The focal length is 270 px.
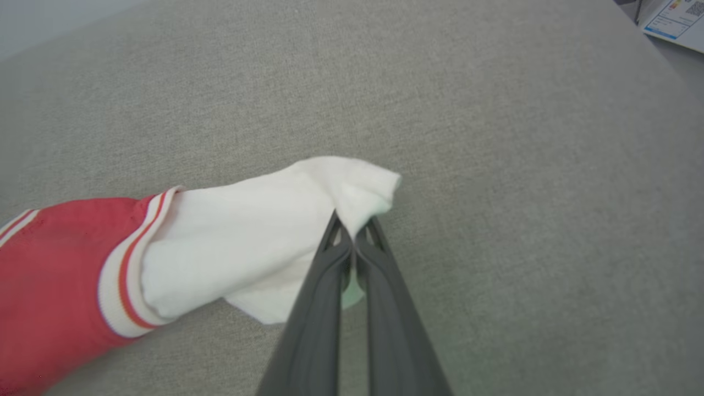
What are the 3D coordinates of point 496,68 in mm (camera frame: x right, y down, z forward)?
(102, -87, 183)

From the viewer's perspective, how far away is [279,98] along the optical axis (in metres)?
0.191

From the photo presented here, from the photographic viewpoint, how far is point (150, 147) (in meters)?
0.189

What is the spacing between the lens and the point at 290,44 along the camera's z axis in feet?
0.691

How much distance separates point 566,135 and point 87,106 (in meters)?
0.360

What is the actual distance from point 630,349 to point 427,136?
0.497ft

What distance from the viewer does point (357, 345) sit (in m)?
0.136

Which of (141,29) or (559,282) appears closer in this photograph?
(559,282)

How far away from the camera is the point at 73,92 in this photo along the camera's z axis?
0.743 feet

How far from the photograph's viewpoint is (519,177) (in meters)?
0.155

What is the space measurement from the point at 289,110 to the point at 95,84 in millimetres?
189

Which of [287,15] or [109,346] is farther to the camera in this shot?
[287,15]

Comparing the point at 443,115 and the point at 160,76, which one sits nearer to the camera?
the point at 443,115

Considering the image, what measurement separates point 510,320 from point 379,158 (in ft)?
0.367

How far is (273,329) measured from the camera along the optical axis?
0.143 m

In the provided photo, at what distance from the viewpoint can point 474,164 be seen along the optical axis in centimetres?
16.1

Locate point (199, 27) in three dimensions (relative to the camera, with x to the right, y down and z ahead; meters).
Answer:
(-0.135, -0.150, 0.235)
